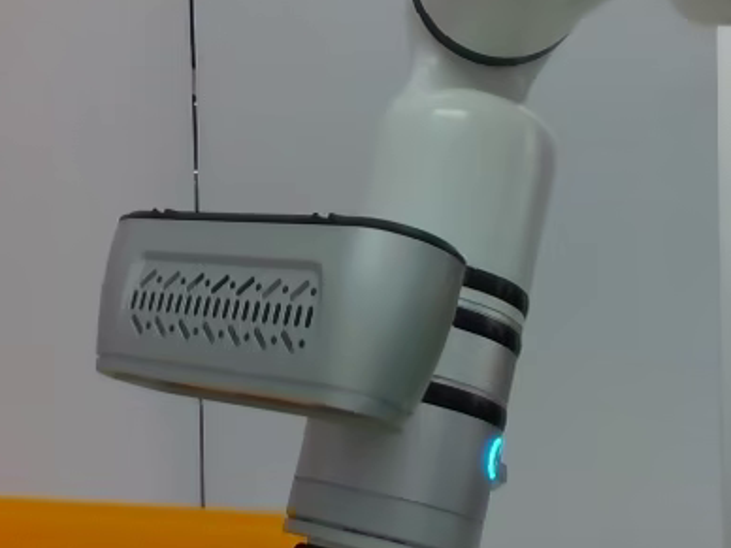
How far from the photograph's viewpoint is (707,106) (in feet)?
2.655

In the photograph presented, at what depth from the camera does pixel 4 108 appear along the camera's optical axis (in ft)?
2.353

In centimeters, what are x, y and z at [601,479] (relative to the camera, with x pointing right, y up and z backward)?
(16.8, -14.6, -81.5)

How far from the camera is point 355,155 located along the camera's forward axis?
886 millimetres

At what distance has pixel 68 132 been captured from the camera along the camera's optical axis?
0.778m

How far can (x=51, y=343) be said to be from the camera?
746 millimetres

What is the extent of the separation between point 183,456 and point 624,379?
34.3 cm

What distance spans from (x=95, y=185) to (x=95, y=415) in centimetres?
16.0

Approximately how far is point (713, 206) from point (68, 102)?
0.447 metres

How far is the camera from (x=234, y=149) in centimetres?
91.8

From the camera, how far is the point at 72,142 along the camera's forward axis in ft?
2.567

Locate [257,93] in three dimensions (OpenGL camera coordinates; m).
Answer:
(-0.086, 0.143, -0.914)

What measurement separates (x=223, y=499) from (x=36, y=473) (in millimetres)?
210

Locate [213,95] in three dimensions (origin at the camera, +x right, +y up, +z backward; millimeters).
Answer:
(-122, 144, -926)

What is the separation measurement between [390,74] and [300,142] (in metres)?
0.088

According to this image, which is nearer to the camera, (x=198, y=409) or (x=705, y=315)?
(x=705, y=315)

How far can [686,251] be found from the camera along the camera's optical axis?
80.7cm

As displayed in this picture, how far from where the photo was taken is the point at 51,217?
757 mm

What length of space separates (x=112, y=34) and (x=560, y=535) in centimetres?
48.4

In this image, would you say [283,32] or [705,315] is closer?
[705,315]
